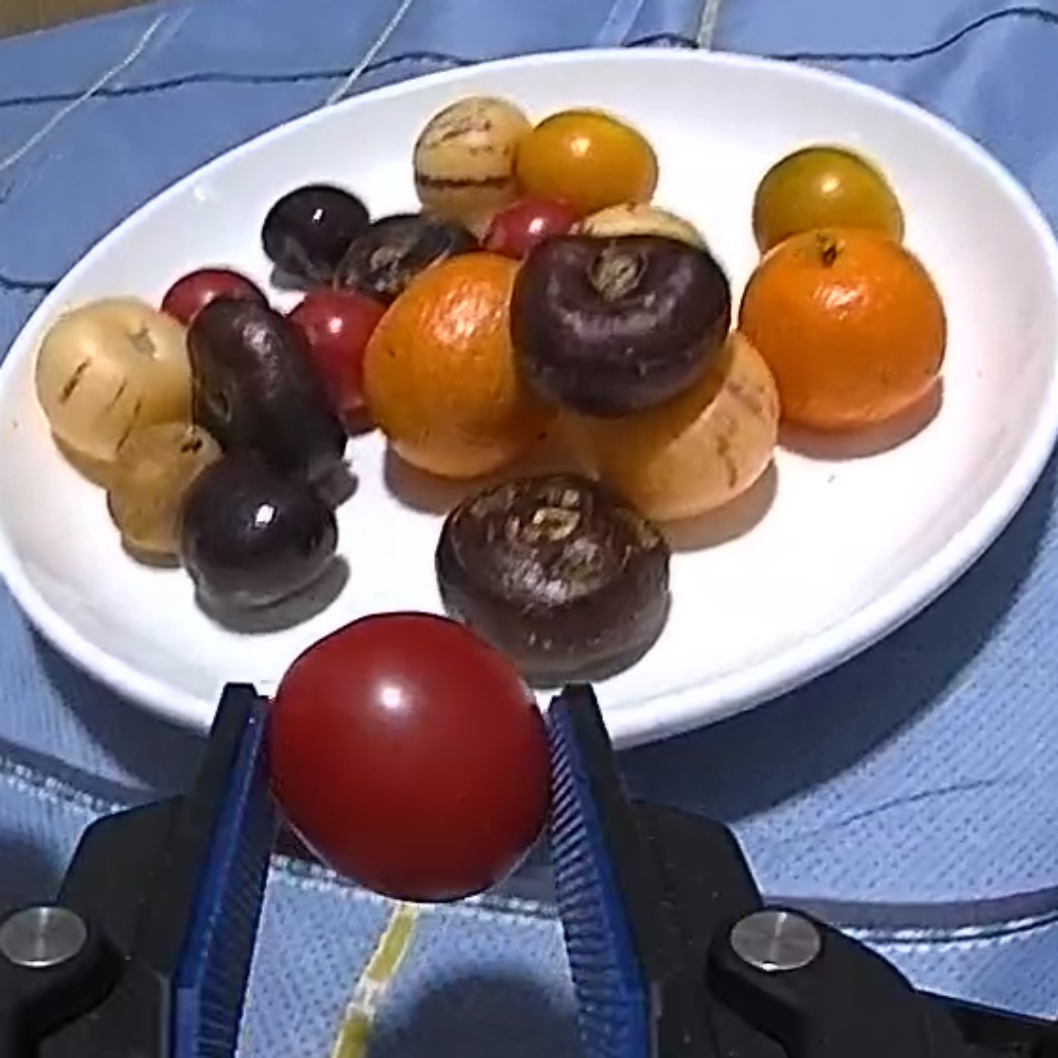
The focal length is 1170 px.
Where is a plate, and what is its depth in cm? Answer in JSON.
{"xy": [860, 541], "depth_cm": 21.5}
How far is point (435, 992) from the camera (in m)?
0.175
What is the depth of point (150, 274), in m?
0.328
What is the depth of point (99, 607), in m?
0.233
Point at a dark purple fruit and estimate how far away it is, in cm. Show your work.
Pixel: (618, 327)
Edges: (512, 325), (730, 325)
Apparent size = 730 - 512 = 218 px
Real size ~ 4.0 cm
Distance from the camera = focal length * real size / apparent size = 1170 * 4.0 / 218 = 21.5 cm
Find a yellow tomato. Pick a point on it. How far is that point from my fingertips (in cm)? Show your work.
Where the fingertips would meet: pixel (422, 747), depth ~ 12.9 cm
Yellow tomato: pixel (577, 157), depth ~ 29.9 cm
Forward = object depth - fingertip depth = 29.9 - 12.9 = 17.0 cm
Right of the fingertips ~ 4.2 cm
Down from the fingertips ~ -10.7 cm
Straight-line distance = sqrt(forward**2 + right**2 + down**2) = sqrt(17.0**2 + 4.2**2 + (-10.7)**2) = 20.5 cm
